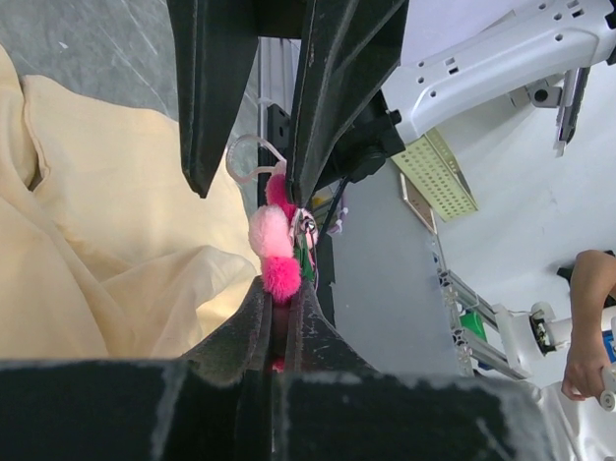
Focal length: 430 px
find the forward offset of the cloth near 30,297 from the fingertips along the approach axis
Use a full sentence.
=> The axial distance from the jaws to the cloth near 30,297 is 32 millimeters.
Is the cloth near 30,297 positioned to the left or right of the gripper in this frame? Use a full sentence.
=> With respect to the fingers, the cloth near 30,297 is located on the left.
